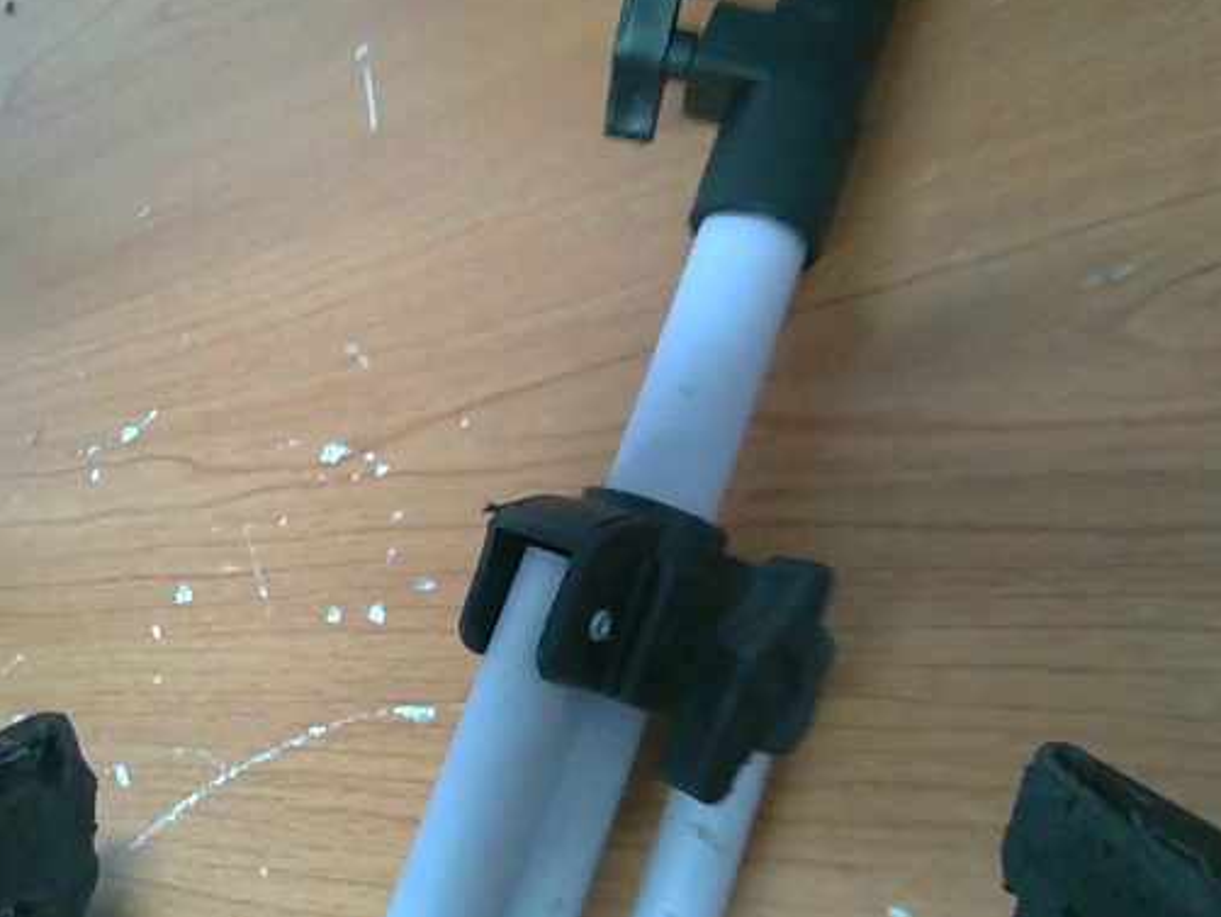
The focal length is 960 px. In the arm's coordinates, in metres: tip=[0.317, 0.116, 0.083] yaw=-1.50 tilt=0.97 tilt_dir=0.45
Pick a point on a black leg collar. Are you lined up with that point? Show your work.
Black leg collar: at (640, 619)
Spot straight below the gripper: (685, 783)
Error right in the image ≈ -0.004 m
Error up in the image ≈ 0.021 m
Image right, in the arm's axes = (cos(yaw), sin(yaw)) = (cos(-1.50), sin(-1.50)) = (0.071, -0.997)
Image up, in the arm's axes = (-sin(yaw), cos(yaw)) = (0.997, 0.071)
Move = error right × image right + error up × image up = -0.004 × (0.071, -0.997) + 0.021 × (0.997, 0.071) = (0.021, 0.005) m
New position = tip + move = (0.317, 0.116) + (0.021, 0.005) = (0.338, 0.121) m
Length of the move = √(0.021² + 0.005²) = 0.022 m
Lined up (within 0.02 m)? 0.022 ≥ 0.02, so no
